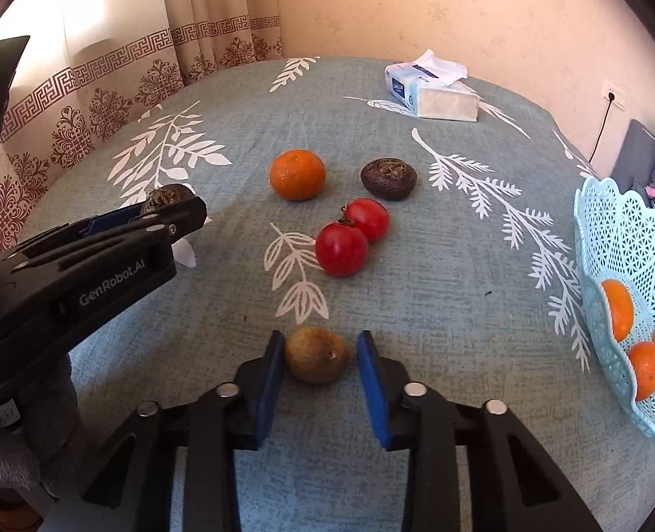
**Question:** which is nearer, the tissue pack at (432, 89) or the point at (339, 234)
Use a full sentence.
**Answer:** Of the tissue pack at (432, 89) and the point at (339, 234), the shallower in depth is the point at (339, 234).

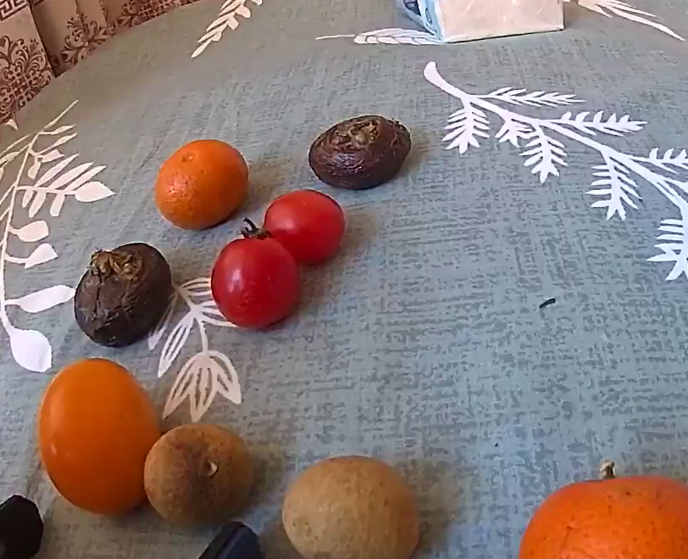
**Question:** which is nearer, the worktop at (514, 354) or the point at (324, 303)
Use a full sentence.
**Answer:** Of the worktop at (514, 354) and the point at (324, 303), the shallower in depth is the worktop at (514, 354).

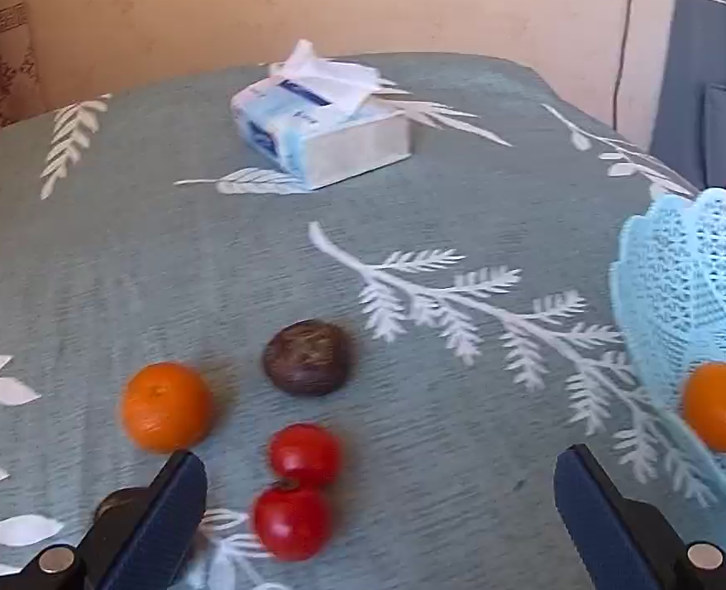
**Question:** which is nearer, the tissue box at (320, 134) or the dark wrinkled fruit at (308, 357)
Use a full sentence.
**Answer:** Of the tissue box at (320, 134) and the dark wrinkled fruit at (308, 357), the shallower in depth is the dark wrinkled fruit.

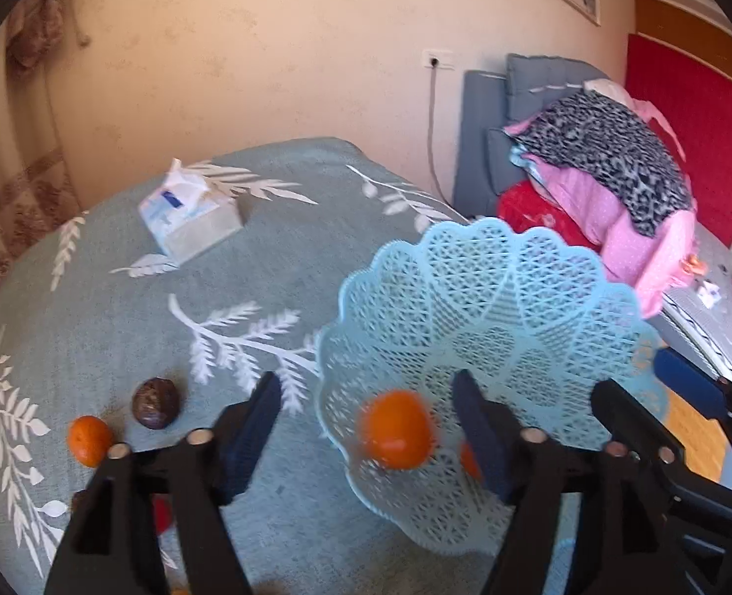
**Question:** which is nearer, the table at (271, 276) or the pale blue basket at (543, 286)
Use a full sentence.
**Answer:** Of the table at (271, 276) and the pale blue basket at (543, 286), the shallower in depth is the pale blue basket.

